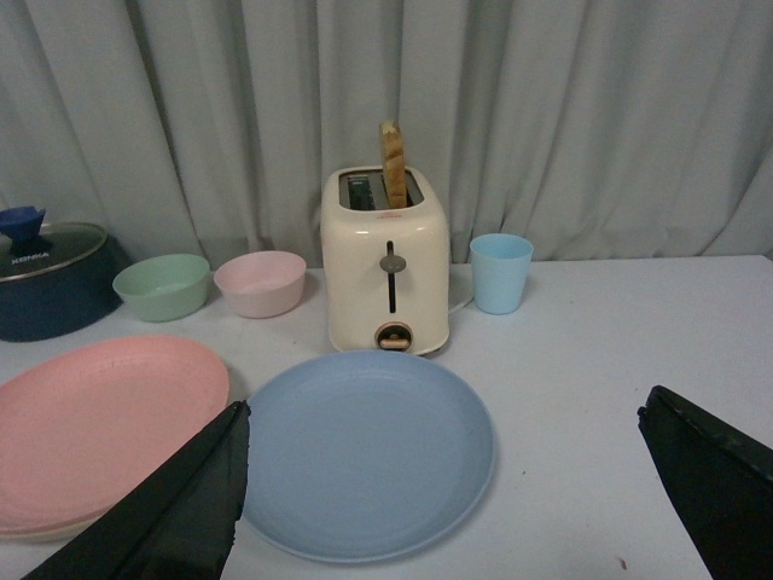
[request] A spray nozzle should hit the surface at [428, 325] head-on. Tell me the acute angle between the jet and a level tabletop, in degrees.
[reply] approximately 4 degrees
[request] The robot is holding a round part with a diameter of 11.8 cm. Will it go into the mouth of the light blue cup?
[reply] no
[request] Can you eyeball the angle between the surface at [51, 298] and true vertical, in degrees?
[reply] approximately 4 degrees
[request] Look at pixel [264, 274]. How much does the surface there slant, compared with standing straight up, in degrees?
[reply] approximately 29 degrees
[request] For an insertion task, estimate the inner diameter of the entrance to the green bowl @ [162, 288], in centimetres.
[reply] approximately 10.4 cm
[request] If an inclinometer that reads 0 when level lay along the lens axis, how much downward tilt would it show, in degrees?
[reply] approximately 30 degrees
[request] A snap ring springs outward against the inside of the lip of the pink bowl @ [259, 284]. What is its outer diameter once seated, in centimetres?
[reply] approximately 10.8 cm
